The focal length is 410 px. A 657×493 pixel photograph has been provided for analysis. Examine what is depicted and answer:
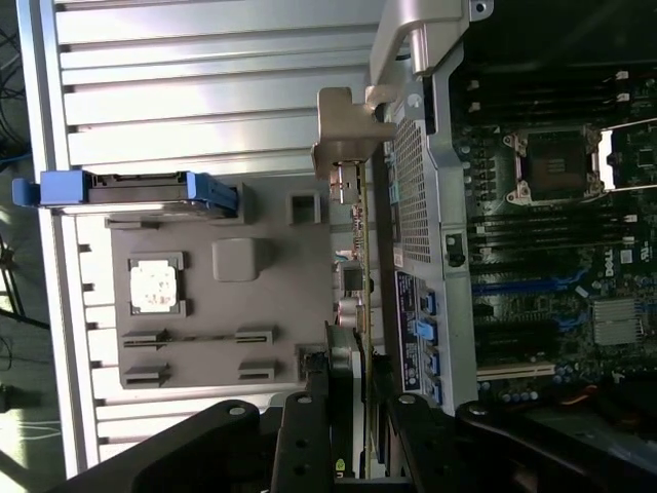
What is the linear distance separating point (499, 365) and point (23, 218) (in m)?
1.384

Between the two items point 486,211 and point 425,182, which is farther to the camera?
point 486,211

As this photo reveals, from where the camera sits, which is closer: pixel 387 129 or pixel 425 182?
pixel 387 129

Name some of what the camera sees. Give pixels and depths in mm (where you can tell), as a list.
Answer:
- fixture plate [226, 308]: 402 mm
- case wall [412, 184]: 298 mm
- gpu [358, 248]

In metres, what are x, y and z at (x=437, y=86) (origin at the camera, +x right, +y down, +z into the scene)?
(0.070, -0.104, 0.254)

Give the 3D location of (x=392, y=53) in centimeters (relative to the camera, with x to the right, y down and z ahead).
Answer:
(4.6, -13.8, 28.1)

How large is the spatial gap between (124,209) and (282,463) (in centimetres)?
22.3

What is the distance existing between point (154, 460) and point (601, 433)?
1.282ft

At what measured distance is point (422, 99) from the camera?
0.253 m

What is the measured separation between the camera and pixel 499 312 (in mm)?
396

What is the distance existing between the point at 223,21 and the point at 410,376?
397mm

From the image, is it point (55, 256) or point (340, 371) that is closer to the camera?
point (340, 371)

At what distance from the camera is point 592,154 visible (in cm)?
38.7

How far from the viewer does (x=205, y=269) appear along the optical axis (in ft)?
1.312

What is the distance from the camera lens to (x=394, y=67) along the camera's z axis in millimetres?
322

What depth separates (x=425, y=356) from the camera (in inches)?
14.89

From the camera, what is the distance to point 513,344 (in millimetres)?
396

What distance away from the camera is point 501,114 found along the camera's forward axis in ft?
1.269
